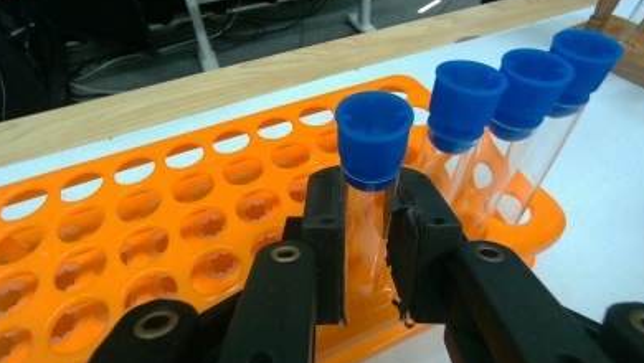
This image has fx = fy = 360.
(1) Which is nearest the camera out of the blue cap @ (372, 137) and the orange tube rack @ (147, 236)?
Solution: the blue cap
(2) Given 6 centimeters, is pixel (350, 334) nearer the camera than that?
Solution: no
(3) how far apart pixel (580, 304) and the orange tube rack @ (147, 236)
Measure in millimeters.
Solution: 191 millimeters
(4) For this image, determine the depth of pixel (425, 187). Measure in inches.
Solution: 3.4 inches
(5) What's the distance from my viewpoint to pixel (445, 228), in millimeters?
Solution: 72 millimeters
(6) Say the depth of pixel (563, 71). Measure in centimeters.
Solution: 8.5 centimeters
